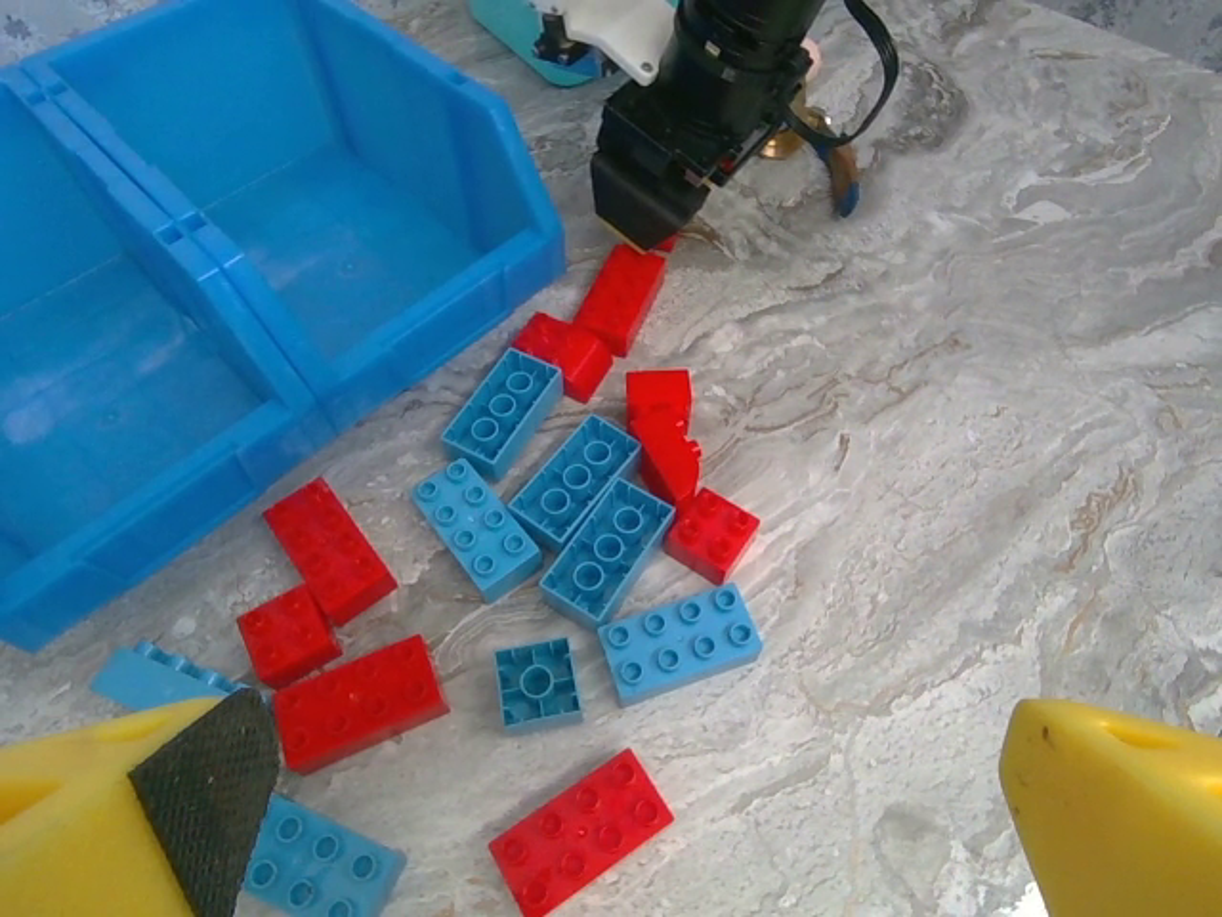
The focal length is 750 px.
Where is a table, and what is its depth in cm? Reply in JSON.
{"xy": [993, 440], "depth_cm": 38.6}
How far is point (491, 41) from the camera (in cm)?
57.9
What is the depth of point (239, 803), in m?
0.09
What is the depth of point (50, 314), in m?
0.43
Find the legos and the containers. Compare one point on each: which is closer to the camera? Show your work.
Legos: pixel (608, 545), depth ≈ 33.9 cm
Containers: pixel (501, 191), depth ≈ 39.0 cm
Depths: 33.9 < 39.0
Closer to the camera: legos
